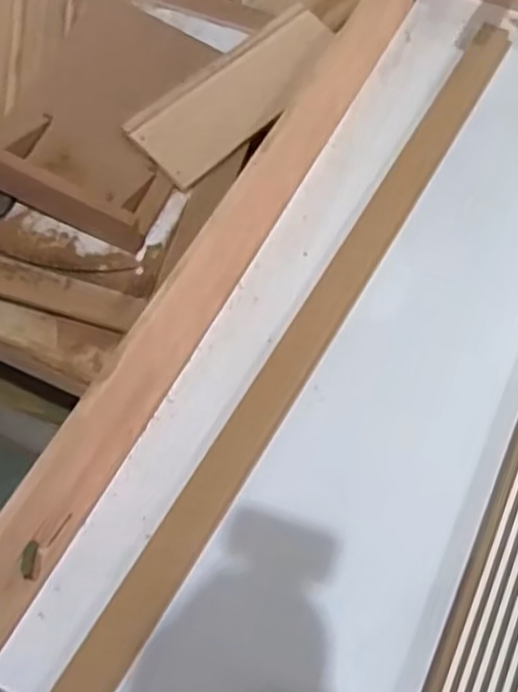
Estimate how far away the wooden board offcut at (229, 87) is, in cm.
95.2
